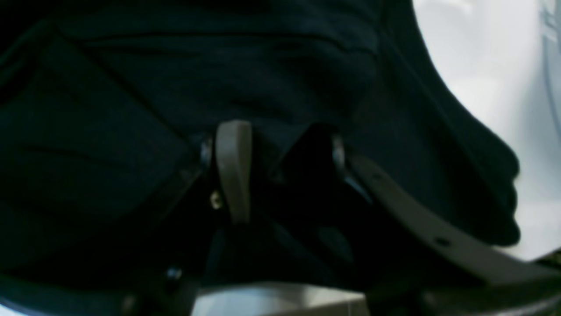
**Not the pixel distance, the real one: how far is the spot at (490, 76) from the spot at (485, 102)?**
0.015 m.

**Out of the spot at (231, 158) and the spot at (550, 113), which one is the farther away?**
The spot at (550, 113).

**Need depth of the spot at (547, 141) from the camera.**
0.132 m.

